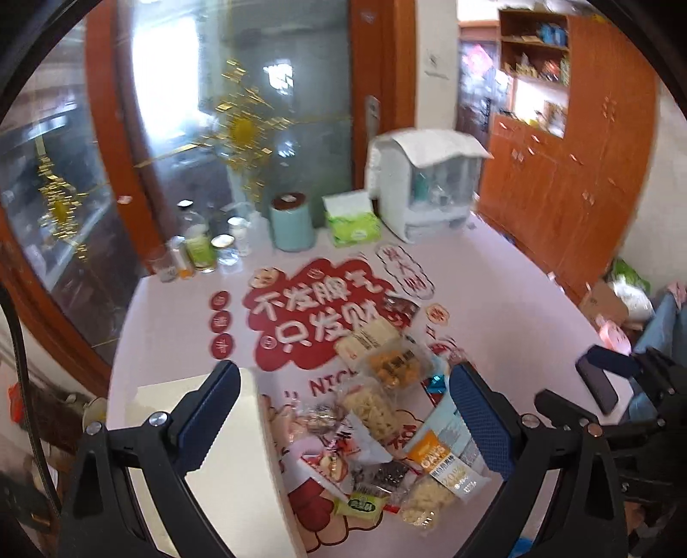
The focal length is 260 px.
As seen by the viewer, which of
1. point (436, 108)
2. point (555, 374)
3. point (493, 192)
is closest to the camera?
point (555, 374)

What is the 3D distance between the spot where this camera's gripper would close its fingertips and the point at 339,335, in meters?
0.369

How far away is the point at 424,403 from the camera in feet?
1.279

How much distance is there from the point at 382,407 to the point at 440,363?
126 millimetres

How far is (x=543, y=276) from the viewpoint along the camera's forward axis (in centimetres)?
59.5

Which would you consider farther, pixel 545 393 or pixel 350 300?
pixel 350 300

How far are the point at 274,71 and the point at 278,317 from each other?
0.590 m

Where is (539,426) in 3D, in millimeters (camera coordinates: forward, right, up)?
(58, 63, -43)

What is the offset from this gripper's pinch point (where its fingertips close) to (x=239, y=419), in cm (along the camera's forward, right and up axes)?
(17.8, -13.8, -13.8)

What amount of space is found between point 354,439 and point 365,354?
0.535 feet

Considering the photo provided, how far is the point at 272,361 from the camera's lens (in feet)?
1.504

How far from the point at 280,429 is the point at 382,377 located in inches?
7.16

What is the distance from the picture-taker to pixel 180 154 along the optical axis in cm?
51.0

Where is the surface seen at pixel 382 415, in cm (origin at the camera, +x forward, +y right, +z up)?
(35.0, 5.9, -18.1)

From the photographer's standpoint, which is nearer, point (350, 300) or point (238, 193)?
point (350, 300)

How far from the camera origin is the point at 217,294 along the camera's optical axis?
58.6 cm

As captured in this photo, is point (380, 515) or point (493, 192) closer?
point (380, 515)

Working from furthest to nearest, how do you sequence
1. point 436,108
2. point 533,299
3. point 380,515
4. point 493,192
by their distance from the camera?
point 493,192 → point 436,108 → point 533,299 → point 380,515

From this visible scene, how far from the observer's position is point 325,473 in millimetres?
283

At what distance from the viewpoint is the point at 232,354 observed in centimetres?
46.8

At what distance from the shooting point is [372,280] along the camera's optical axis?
0.603 m

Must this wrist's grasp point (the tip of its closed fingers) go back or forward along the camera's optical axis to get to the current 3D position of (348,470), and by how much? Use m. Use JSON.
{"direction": "forward", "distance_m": 0.154}

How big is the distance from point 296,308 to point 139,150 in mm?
583

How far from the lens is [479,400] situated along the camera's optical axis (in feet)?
0.269

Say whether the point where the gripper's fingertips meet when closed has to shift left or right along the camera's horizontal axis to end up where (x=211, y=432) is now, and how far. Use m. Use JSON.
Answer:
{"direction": "left", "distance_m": 0.047}

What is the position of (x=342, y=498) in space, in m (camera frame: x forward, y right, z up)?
(0.268, 0.001, -0.272)

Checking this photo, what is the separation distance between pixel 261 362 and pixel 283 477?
0.214 meters
